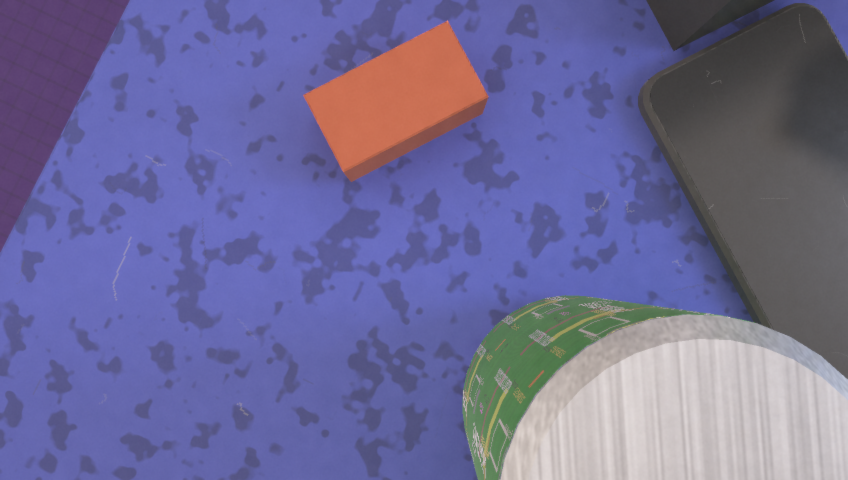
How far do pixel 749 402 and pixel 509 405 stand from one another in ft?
0.144

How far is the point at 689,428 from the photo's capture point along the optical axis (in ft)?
0.366

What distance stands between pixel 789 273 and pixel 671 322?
0.126 metres

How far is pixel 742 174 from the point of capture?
216mm

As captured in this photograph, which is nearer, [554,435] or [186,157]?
[554,435]

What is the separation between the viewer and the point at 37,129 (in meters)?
1.143

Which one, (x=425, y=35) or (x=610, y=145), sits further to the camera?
(x=610, y=145)

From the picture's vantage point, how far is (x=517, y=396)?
12.8 centimetres

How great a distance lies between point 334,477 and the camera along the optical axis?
0.219 m

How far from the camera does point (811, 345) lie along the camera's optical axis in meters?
0.213

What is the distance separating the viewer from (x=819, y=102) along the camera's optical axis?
218 mm

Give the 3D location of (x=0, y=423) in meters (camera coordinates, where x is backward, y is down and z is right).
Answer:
(-0.220, 0.063, -0.146)

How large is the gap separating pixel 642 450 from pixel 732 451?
0.052ft

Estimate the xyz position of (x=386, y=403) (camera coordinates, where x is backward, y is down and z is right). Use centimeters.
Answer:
(-22.0, 5.7, -1.3)

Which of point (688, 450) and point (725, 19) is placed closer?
point (688, 450)

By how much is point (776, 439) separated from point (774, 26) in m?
0.164

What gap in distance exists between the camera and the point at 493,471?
12.3cm

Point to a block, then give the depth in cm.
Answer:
(398, 101), 20.3 cm
